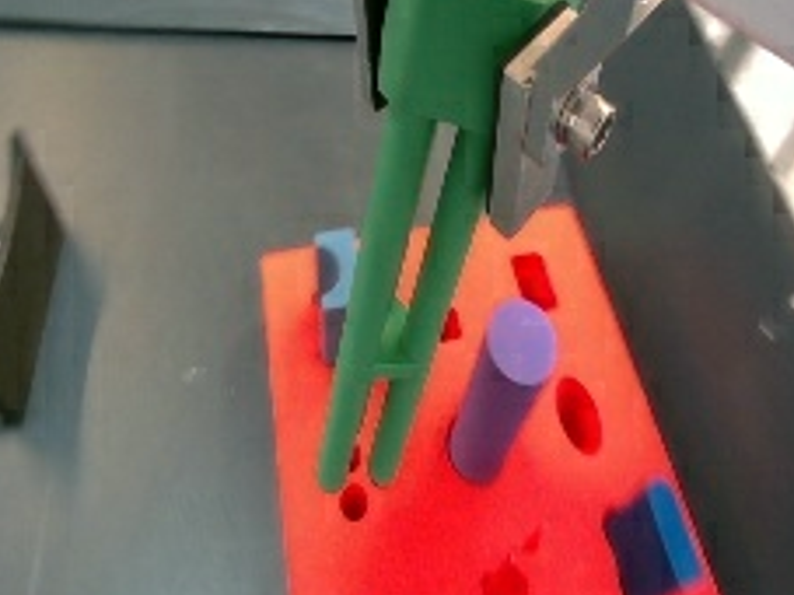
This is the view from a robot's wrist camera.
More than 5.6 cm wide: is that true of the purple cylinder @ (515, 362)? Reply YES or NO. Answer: NO
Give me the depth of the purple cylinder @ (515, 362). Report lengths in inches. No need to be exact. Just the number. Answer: 9
